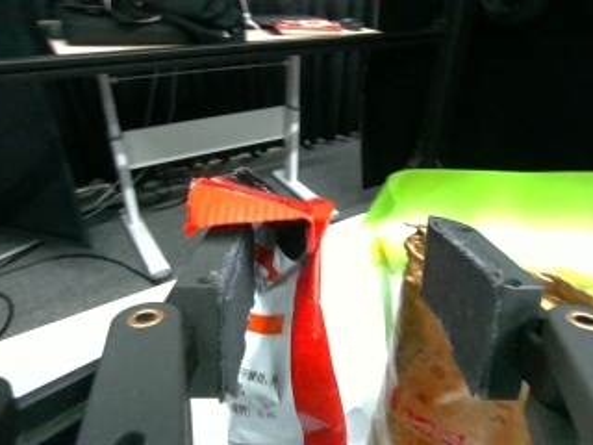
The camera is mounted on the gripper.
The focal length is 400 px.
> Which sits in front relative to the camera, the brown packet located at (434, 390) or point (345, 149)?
the brown packet located at (434, 390)
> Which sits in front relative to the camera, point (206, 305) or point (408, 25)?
point (206, 305)
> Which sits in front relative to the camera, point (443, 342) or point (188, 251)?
point (443, 342)
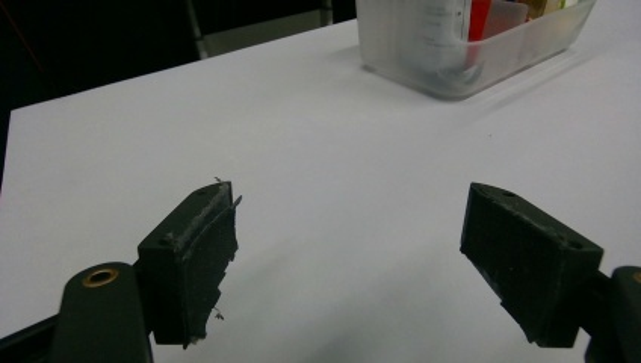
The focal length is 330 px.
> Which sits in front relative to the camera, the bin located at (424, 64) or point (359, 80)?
the bin located at (424, 64)
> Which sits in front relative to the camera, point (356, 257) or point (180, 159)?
point (356, 257)
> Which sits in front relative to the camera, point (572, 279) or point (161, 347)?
point (572, 279)
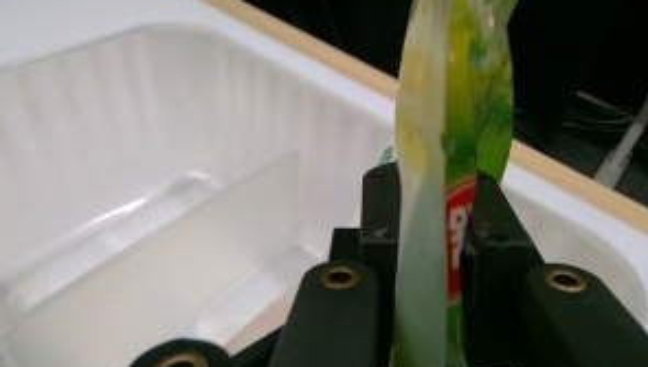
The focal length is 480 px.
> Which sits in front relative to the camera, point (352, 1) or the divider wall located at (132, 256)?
the divider wall located at (132, 256)
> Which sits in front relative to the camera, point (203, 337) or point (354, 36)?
point (203, 337)
